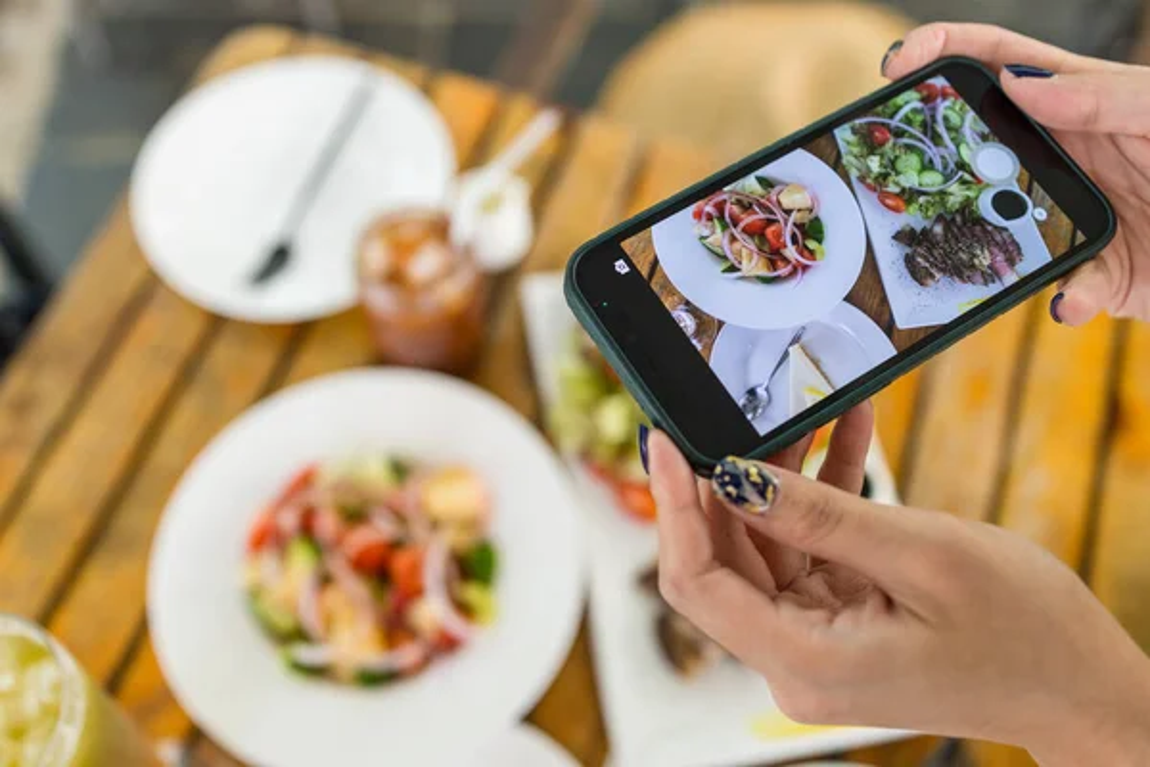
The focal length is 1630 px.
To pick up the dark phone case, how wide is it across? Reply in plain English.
The dark phone case is roughly 0.073 m across.
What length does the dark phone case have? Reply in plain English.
From one end to the other, the dark phone case is roughly 0.141 m.
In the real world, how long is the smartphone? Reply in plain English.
The real-world length of the smartphone comes to approximately 0.138 m.
